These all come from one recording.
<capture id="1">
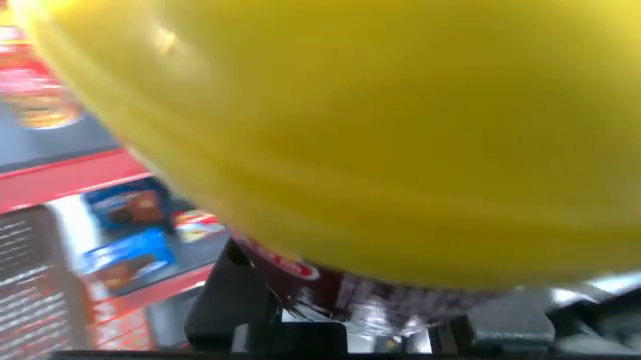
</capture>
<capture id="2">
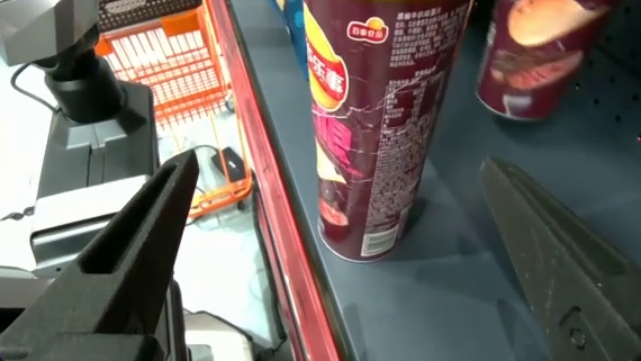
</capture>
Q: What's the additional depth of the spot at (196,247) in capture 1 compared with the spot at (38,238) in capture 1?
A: 35.4 centimeters
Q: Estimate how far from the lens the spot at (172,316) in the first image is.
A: 92.0 centimeters
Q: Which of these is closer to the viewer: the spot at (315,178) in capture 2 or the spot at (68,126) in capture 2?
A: The spot at (315,178) in capture 2
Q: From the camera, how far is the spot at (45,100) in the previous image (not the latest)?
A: 32.5 centimeters
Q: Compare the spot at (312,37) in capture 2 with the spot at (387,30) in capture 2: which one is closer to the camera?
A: The spot at (387,30) in capture 2
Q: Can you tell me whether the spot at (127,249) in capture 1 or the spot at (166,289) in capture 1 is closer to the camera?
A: The spot at (127,249) in capture 1
